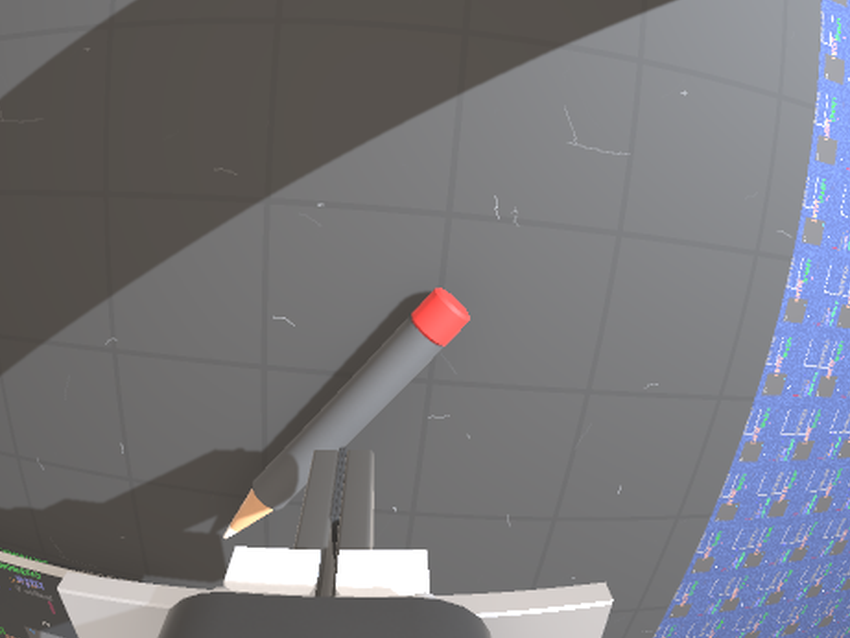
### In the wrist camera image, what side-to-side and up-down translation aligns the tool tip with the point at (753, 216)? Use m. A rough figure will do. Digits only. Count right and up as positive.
(+0.13, +0.07)

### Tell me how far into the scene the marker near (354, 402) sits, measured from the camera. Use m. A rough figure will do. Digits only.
0.17

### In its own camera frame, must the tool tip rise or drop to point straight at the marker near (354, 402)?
up

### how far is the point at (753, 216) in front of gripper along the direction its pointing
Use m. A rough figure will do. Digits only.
0.03

